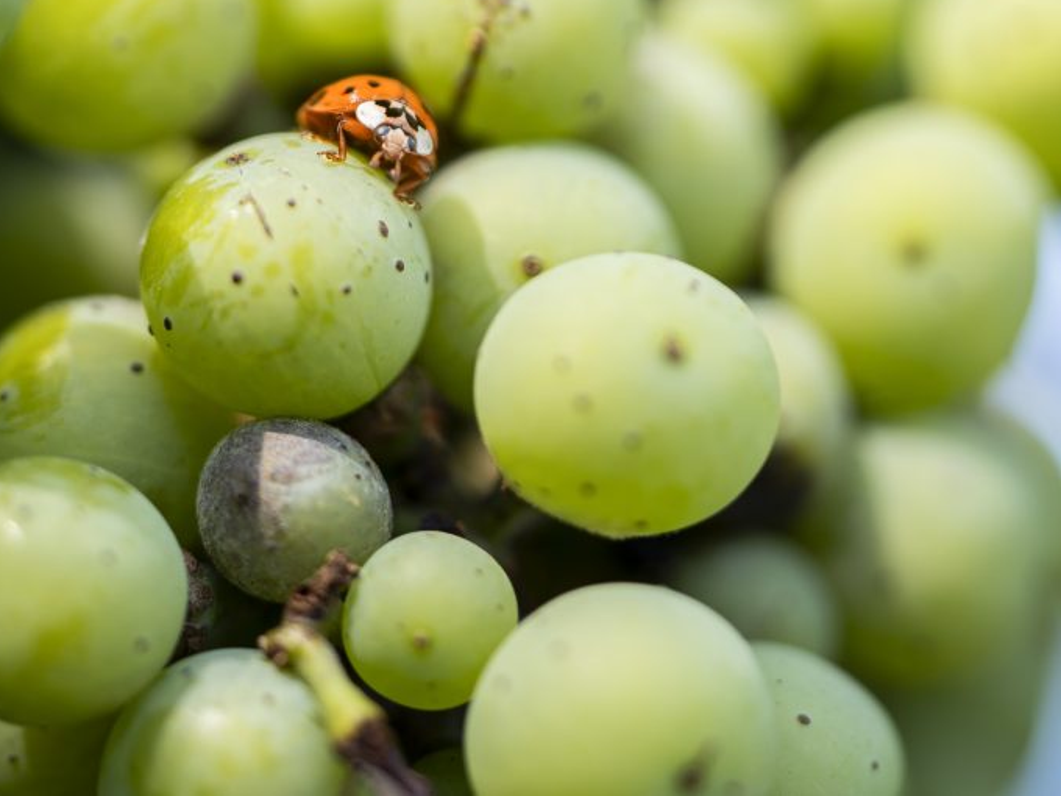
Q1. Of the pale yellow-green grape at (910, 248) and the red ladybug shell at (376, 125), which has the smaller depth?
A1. The red ladybug shell is closer.

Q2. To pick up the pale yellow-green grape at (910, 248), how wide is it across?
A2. 14 millimeters, roughly.

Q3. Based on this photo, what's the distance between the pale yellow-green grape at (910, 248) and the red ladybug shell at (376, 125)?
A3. Roughly 33 millimeters.

